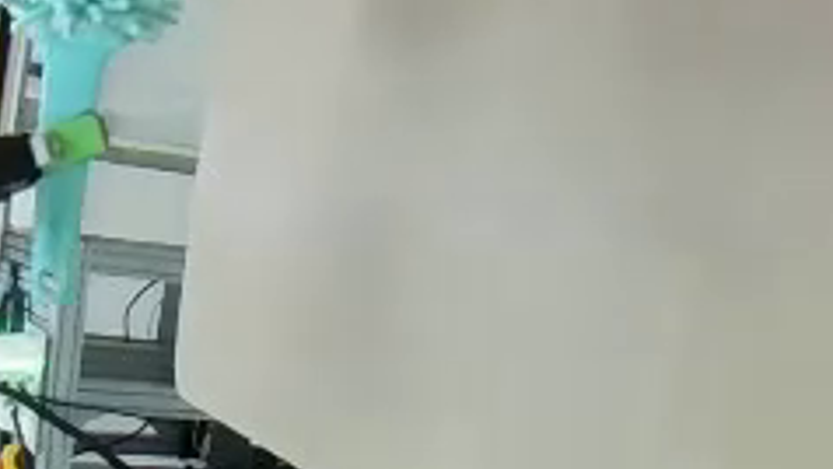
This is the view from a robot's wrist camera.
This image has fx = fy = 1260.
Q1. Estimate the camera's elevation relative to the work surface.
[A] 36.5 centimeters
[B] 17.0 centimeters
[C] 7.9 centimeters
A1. [A] 36.5 centimeters

